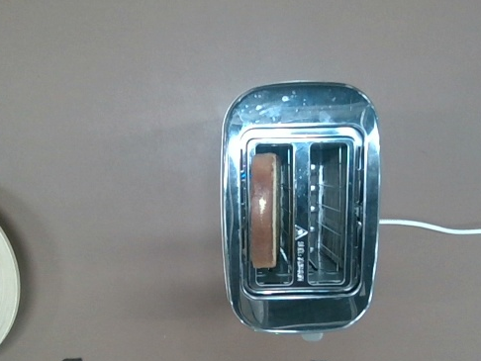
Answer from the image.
Set the gripper width for the toaster near <301, 140>: how wide is it?
A. 0.152 m B. 0.105 m C. 0.072 m

A. 0.152 m

depth of the toaster near <301, 140>
A. 0.181 m B. 0.360 m

B. 0.360 m

Please estimate the real-world length of the toaster near <301, 140>, taking its longest visible dimension.
A. 0.148 m B. 0.245 m

B. 0.245 m

